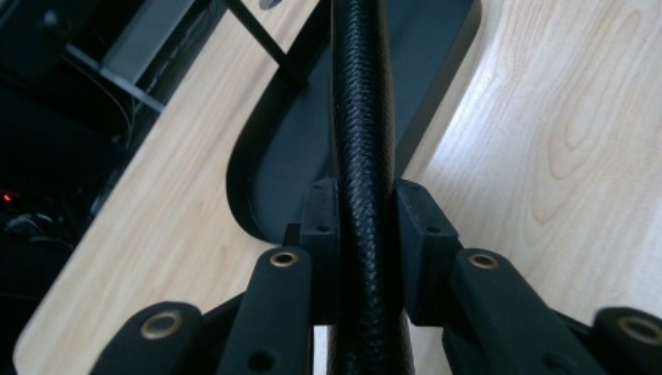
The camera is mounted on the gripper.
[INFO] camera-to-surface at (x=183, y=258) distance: 33.0 cm
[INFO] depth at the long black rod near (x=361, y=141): 10.8 cm
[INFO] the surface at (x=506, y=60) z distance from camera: 25.0 cm
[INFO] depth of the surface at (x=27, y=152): 131.9 cm
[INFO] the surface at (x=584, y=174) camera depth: 19.9 cm
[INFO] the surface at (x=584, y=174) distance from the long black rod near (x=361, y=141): 16.8 cm
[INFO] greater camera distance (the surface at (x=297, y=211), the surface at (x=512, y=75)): the surface at (x=297, y=211)
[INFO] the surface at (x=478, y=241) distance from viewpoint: 21.3 cm
